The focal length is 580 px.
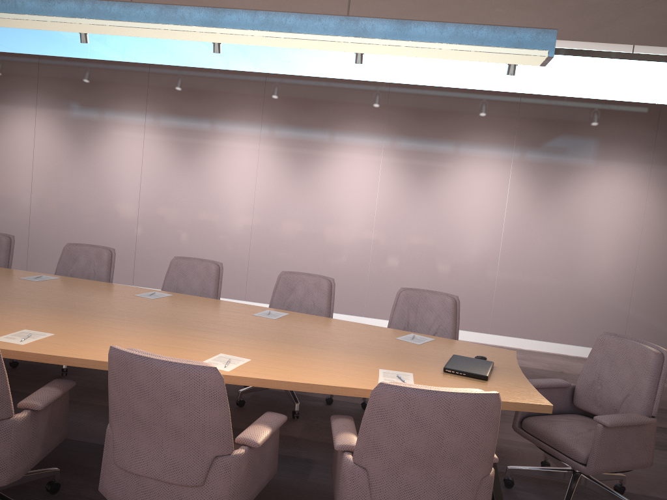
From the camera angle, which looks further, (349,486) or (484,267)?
(484,267)

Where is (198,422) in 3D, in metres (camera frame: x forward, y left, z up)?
(2.09, 0.49, -0.62)

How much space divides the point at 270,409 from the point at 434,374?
170cm

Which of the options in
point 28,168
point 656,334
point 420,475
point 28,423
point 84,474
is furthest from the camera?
point 28,168

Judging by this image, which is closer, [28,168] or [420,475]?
[420,475]

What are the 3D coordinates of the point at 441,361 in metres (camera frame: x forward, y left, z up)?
(3.20, -0.60, -0.62)

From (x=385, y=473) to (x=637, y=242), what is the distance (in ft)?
19.0

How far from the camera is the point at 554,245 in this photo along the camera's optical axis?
22.6ft

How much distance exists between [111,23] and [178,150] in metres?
4.34

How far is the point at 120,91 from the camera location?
754cm

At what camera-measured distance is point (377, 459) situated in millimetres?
2130

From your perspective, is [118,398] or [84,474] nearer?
[118,398]

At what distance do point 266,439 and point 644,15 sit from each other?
153 inches

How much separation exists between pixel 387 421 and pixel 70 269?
3.77m

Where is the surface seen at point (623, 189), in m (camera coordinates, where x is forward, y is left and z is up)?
(6.74, -3.38, 0.71)

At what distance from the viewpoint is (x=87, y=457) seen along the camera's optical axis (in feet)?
10.6

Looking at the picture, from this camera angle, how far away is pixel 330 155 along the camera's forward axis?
720 centimetres

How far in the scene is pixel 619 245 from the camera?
679cm

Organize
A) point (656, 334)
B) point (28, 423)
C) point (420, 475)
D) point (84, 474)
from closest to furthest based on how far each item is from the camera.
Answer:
point (420, 475) → point (28, 423) → point (84, 474) → point (656, 334)

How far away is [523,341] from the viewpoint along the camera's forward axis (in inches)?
277

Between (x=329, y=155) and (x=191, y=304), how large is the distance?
3699mm

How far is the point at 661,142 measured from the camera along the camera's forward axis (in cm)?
664

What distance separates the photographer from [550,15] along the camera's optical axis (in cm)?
429
